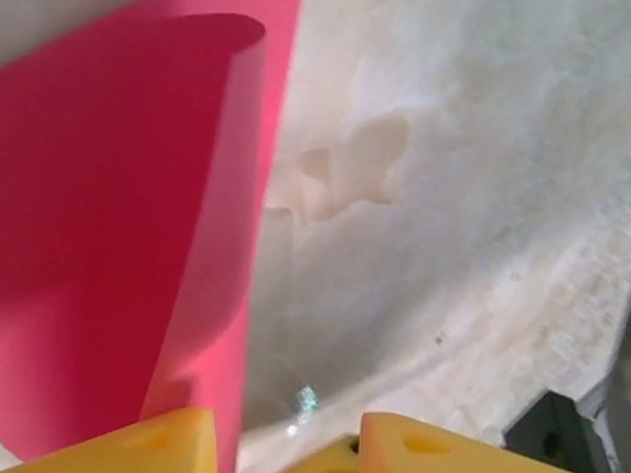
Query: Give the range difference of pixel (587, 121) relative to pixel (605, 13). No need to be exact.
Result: 4 centimeters
